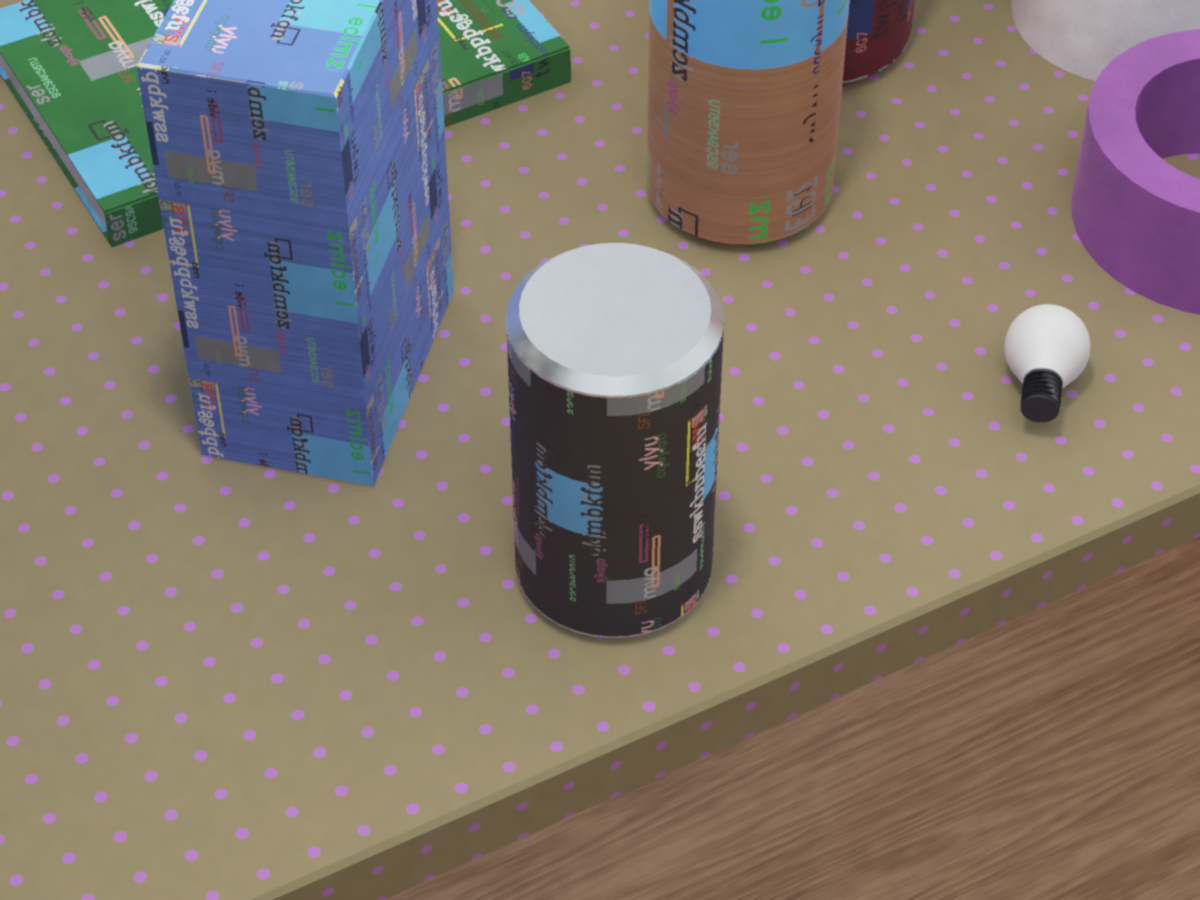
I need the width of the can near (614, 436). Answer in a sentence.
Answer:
To grasp the can near (614, 436), the gripper must open about 6 cm.
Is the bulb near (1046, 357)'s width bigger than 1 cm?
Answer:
Yes
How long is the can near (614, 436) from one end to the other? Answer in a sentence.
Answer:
The physical length of the can near (614, 436) comes to roughly 13 cm.
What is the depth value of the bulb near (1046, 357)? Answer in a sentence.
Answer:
The z-distance from the camera to the bulb near (1046, 357) is 90 cm.
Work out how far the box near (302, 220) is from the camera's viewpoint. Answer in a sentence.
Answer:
The box near (302, 220) has a depth from the camera of 80 cm.
